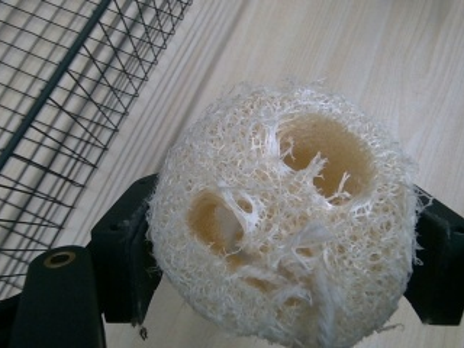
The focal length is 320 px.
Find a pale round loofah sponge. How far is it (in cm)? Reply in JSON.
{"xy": [283, 218], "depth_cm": 6.5}
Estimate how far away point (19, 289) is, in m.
0.176
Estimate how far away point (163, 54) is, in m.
0.215
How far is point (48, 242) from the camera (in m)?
0.183
